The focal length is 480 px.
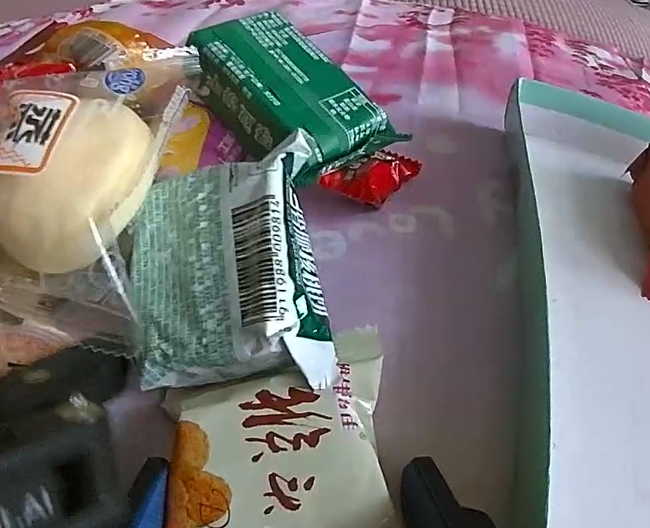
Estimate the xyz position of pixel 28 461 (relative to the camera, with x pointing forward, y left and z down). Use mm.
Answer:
(55, 43, 28)

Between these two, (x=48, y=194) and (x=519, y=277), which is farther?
(x=519, y=277)

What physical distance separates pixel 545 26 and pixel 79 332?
16.42 inches

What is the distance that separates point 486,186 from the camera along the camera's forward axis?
0.190 metres

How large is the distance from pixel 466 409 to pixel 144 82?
13.9cm

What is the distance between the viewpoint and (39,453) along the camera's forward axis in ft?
0.188

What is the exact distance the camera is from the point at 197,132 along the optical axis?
16.5cm

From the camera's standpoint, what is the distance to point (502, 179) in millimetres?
194

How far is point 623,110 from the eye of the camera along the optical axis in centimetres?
19.2

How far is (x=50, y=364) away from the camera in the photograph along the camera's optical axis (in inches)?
3.79

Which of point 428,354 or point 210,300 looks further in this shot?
point 428,354

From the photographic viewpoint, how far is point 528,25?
0.321 metres

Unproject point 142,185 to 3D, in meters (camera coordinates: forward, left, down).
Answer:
(0.126, 0.051, -0.024)

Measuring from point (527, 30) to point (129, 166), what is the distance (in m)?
0.321

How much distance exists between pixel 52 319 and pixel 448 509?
0.367ft

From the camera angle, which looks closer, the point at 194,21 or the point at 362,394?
the point at 362,394

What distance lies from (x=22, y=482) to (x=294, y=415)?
6.8 centimetres

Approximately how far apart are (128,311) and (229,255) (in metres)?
0.030

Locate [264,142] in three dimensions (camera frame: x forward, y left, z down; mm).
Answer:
(156, 20, -42)

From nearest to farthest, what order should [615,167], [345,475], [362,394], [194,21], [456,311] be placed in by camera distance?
[345,475] < [362,394] < [456,311] < [615,167] < [194,21]

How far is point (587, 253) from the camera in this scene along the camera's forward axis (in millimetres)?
167

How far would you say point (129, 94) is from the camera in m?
0.128

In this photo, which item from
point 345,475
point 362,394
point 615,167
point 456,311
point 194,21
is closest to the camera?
point 345,475
